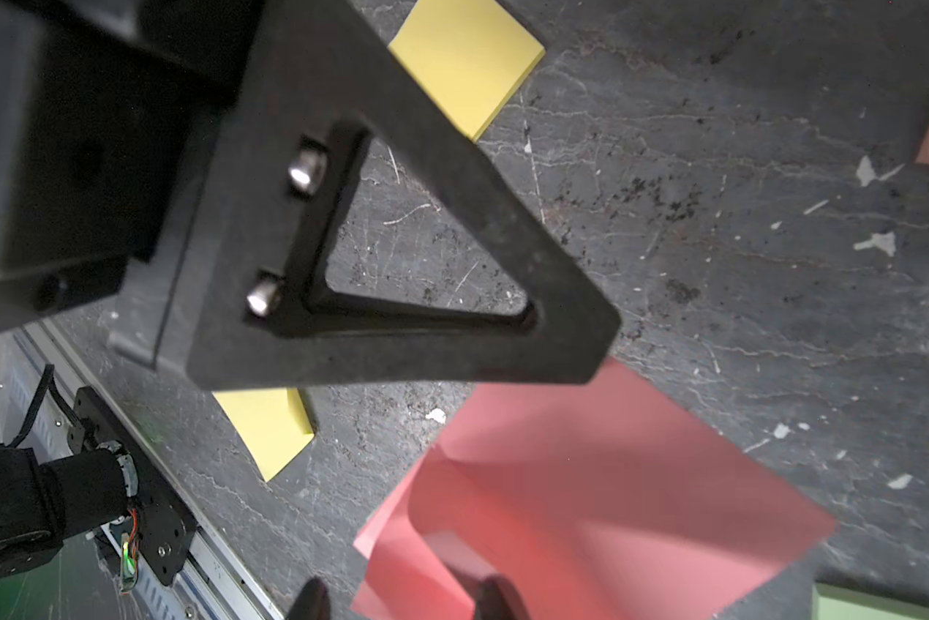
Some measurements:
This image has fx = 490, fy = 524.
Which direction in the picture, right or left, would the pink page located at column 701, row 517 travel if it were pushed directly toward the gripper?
Left.
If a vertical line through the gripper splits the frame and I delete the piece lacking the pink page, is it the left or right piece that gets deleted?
Left.
